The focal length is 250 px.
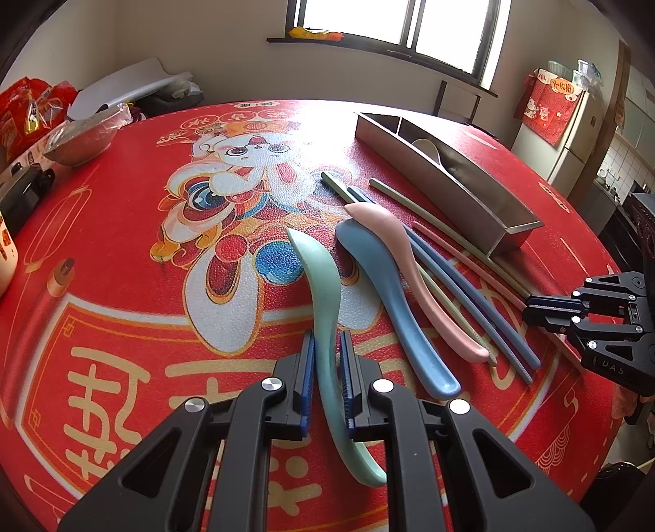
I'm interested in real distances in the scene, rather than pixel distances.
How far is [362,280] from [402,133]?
0.319m

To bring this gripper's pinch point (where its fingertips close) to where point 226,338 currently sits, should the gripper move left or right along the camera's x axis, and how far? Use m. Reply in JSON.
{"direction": "left", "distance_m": 0.054}

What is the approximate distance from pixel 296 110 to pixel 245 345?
46.3 centimetres

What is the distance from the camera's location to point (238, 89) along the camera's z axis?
36.50 inches

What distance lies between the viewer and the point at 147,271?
147 mm

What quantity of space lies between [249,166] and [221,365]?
211 mm

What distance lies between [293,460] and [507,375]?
5.55 inches

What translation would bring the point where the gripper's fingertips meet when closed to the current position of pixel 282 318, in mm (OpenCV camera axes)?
(-24, -9, 9)

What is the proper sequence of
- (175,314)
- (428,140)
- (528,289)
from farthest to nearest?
1. (428,140)
2. (528,289)
3. (175,314)

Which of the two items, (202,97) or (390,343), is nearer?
(390,343)

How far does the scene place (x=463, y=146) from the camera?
1.418 ft

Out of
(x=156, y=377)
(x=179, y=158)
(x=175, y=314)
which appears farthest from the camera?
(x=179, y=158)

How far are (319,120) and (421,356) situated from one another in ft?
1.333

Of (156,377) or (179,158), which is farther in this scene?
(179,158)

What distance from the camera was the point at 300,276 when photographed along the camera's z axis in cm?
16.1

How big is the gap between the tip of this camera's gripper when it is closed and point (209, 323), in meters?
0.066

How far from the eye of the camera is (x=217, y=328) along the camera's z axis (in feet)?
0.427

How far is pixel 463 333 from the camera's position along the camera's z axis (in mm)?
133

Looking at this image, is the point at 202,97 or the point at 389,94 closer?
the point at 202,97

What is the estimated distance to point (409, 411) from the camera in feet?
0.213

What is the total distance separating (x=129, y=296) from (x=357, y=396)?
6.09 inches

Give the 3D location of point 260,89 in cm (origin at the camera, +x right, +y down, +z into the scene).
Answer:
(-31.8, -89.1, 95.8)

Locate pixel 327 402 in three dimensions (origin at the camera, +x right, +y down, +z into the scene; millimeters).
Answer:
(1, 59, 104)

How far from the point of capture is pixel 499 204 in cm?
23.6

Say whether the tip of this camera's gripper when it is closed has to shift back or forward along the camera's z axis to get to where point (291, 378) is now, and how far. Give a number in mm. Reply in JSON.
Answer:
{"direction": "back", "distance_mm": 44}

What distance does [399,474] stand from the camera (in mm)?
43

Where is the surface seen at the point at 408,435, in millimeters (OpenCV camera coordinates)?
(22, 44, 55)
